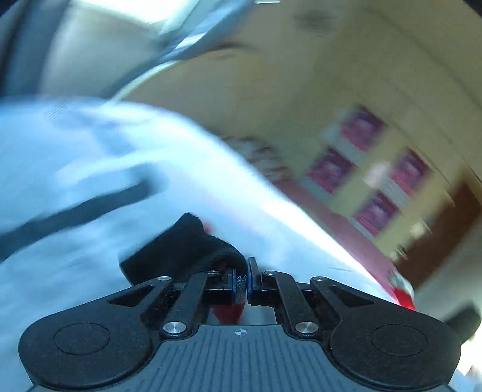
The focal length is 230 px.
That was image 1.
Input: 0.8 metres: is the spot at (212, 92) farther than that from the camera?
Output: yes
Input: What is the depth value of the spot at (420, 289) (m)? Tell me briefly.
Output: Somewhere near 2.69 metres.
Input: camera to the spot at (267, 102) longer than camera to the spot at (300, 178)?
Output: no
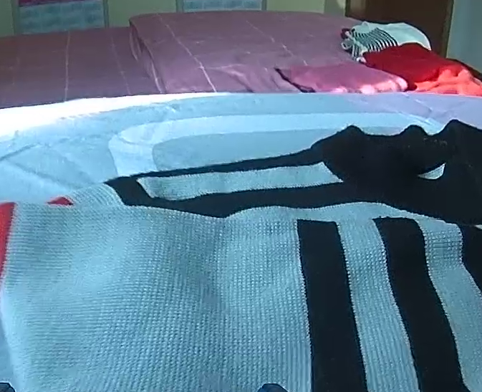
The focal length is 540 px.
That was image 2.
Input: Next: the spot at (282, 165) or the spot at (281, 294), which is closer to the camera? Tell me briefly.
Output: Going with the spot at (281, 294).
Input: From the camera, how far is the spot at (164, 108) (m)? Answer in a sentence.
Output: It's roughly 0.37 metres from the lens.
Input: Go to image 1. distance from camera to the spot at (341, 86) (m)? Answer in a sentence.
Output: I'd estimate 2.15 metres.
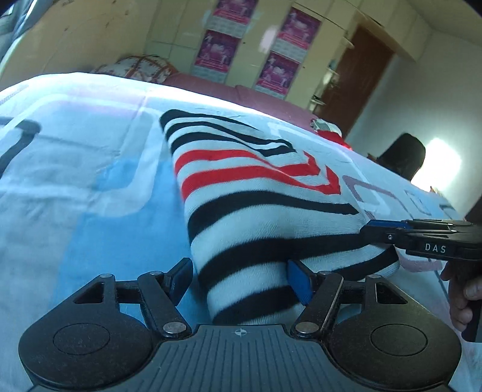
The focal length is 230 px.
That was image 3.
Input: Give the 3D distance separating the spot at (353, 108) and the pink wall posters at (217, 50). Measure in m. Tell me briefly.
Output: ~2.45 metres
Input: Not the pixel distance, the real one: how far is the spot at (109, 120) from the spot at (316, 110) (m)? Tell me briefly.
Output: 3.56 metres
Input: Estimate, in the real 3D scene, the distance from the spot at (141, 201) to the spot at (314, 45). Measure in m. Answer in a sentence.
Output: I get 2.91 metres.
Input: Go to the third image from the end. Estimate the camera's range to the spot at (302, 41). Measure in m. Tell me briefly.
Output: Close to 1.41 metres.
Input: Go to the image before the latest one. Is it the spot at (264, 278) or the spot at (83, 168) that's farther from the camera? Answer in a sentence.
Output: The spot at (83, 168) is more distant.
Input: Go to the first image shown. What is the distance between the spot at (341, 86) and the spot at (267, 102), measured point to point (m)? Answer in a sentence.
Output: I get 1.18 metres.
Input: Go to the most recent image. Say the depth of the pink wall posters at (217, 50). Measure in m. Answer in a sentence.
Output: Its depth is about 2.09 metres.
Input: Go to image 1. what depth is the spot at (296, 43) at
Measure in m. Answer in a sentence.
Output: Its depth is about 1.39 metres.
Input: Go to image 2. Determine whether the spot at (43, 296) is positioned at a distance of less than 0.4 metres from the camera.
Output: yes
